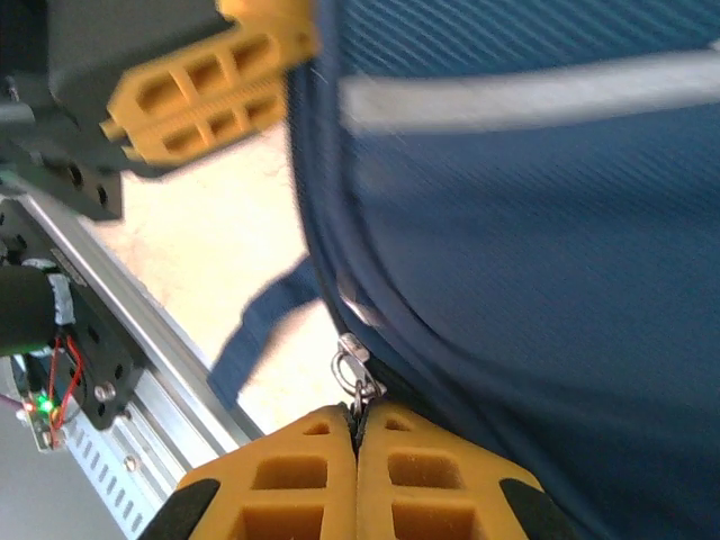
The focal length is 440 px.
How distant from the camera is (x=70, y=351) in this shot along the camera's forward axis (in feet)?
1.000

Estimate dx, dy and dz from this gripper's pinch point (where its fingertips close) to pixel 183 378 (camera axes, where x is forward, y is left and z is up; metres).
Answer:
(0.173, 0.109, -0.031)

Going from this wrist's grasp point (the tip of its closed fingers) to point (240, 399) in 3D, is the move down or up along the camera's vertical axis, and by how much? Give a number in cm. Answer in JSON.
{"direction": "down", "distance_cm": 3.8}

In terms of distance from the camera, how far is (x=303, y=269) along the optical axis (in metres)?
0.213

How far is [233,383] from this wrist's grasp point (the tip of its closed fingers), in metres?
0.170

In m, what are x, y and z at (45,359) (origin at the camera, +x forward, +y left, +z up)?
(0.319, 0.232, -0.067)

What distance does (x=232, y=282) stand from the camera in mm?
245

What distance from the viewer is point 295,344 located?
0.226 m

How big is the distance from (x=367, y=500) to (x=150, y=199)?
0.873 ft

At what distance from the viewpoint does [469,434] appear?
0.286 feet

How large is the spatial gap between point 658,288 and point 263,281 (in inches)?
7.55

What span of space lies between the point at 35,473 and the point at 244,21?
1.390 ft

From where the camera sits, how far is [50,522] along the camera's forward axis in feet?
1.134

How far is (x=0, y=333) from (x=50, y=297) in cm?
3.6

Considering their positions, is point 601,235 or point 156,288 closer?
point 601,235

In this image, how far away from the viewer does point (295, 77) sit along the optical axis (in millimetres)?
94

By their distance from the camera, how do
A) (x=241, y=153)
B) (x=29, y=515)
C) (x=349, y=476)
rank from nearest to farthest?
1. (x=349, y=476)
2. (x=241, y=153)
3. (x=29, y=515)

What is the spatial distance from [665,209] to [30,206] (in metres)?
0.408

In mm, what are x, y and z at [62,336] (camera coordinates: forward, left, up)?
(306, 211, -48)

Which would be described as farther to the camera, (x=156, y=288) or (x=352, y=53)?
(x=156, y=288)

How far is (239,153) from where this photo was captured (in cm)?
23.8

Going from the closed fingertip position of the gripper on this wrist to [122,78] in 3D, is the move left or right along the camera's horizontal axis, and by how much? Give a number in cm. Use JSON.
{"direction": "left", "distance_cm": 4.6}

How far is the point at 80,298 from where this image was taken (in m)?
0.300

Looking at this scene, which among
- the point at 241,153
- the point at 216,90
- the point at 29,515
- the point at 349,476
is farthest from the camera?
the point at 29,515

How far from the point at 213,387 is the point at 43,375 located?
6.66 inches

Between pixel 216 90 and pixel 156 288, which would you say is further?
pixel 156 288

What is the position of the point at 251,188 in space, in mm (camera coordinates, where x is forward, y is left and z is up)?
(235, 59, 43)
